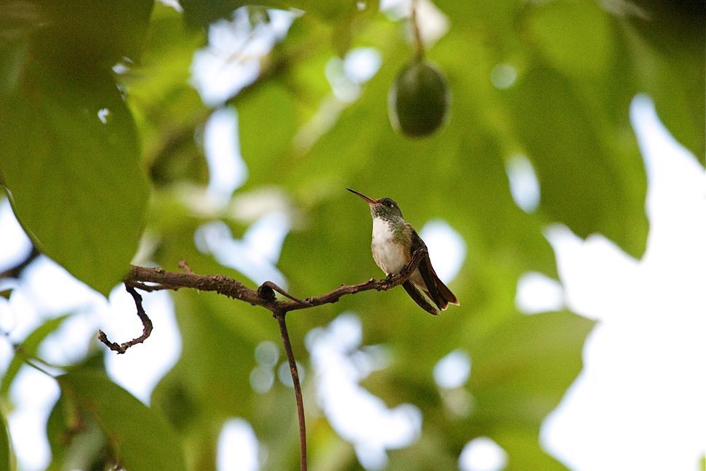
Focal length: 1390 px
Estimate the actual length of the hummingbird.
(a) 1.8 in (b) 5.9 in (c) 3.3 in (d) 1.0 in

c

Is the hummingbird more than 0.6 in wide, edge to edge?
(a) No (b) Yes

b

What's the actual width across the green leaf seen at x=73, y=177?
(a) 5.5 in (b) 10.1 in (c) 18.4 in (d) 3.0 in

d

